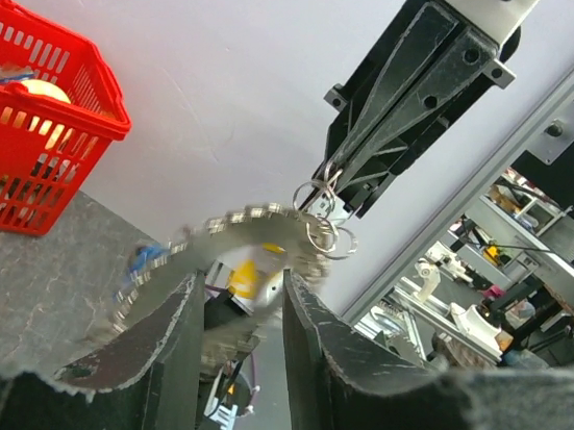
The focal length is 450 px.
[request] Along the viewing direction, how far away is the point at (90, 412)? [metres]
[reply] 0.042
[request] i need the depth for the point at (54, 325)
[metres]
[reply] 0.564
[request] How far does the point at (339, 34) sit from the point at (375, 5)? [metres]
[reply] 0.071
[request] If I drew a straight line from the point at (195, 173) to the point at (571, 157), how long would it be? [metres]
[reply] 0.718
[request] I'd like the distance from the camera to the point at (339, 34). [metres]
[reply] 0.765
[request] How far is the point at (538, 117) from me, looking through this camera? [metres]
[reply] 0.770
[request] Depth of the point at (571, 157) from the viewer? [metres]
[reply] 0.901
